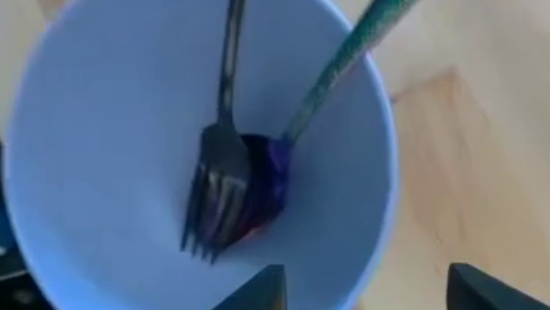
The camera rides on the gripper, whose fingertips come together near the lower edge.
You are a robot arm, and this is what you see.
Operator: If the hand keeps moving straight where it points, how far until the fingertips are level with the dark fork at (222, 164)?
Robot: The dark fork at (222, 164) is 11.2 cm ahead.
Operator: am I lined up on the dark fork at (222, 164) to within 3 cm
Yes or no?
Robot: No.
